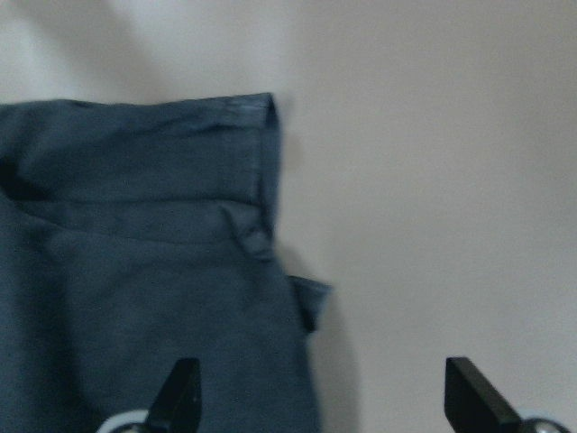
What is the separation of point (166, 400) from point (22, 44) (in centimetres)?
35.1

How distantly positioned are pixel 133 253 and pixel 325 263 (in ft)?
0.41

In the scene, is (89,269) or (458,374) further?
(89,269)

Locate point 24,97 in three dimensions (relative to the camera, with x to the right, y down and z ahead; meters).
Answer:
(-0.206, -0.091, 0.323)

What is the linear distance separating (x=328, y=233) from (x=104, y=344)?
0.502ft

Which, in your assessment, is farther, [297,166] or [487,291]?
[297,166]

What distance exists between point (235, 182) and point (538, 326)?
0.20 m

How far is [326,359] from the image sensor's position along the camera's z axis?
0.23 m

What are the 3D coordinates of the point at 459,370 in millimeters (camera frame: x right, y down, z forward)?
(53, 48, 129)

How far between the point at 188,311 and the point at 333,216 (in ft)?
0.35

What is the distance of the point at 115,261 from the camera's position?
0.876 feet

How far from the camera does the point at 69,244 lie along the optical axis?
0.27m

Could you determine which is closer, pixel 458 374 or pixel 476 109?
pixel 458 374

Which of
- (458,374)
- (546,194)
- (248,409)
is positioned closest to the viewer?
(458,374)

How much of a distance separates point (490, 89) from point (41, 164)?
1.045 feet

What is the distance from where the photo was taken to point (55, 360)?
24.2cm

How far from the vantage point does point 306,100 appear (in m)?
0.30

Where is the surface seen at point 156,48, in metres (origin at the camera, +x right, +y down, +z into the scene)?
(-0.103, -0.129, 0.323)

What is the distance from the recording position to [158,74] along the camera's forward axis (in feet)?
1.03

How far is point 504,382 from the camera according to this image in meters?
0.22

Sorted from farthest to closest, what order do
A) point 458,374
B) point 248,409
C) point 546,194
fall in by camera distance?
point 546,194 > point 248,409 > point 458,374

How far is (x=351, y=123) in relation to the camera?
0.941 feet

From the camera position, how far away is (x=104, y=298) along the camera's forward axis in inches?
10.28
